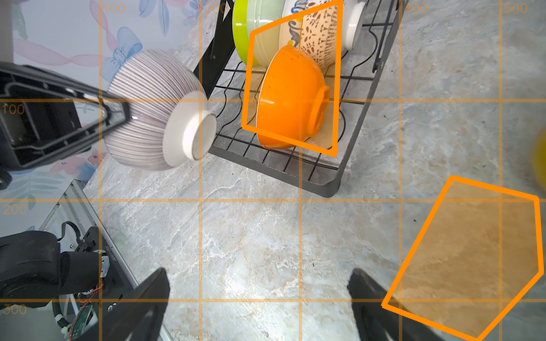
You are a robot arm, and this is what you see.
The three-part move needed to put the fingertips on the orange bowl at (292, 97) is 0.03 m right, 0.06 m up and 0.16 m forward.
